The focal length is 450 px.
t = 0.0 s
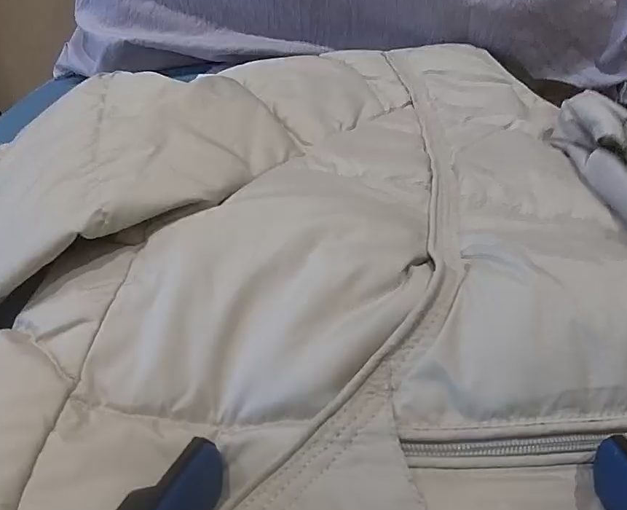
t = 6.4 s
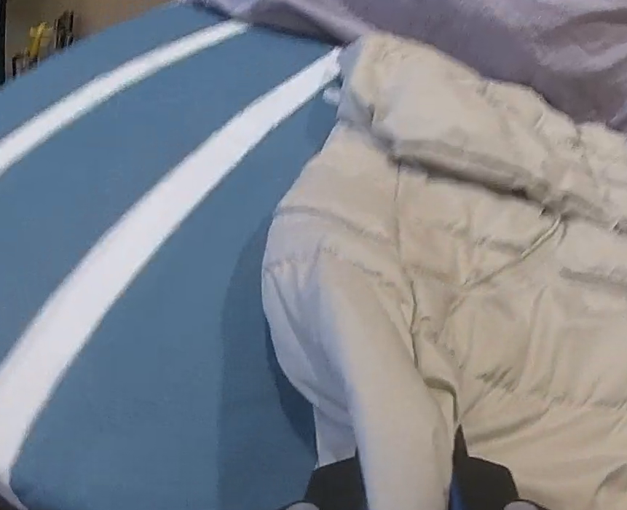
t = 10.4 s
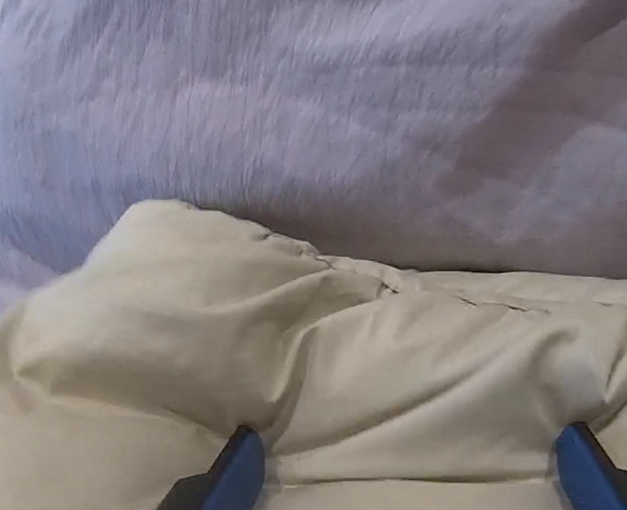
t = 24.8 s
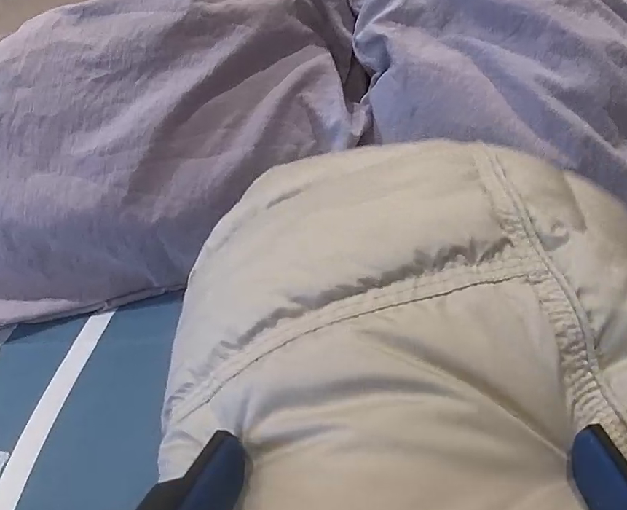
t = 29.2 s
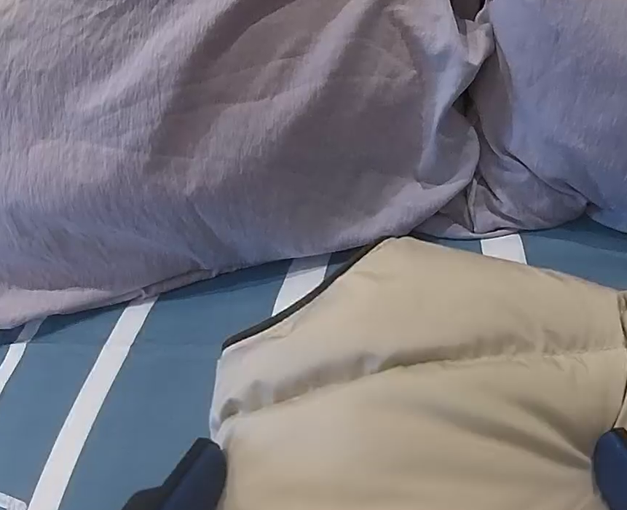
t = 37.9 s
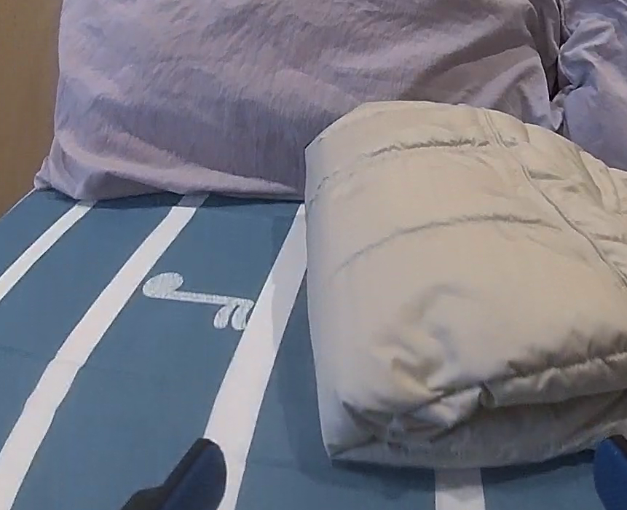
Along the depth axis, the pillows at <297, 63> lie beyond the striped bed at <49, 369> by 15 centimeters.
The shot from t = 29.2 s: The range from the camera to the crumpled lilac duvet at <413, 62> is 26 centimeters.
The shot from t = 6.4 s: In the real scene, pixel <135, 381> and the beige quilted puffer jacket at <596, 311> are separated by 21 centimeters, point to point.
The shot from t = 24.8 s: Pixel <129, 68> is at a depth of 35 centimeters.
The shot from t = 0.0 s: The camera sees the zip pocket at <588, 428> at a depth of 8 centimeters.
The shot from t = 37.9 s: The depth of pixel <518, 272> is 20 centimeters.
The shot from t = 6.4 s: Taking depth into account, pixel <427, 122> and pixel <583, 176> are 13 centimeters apart.
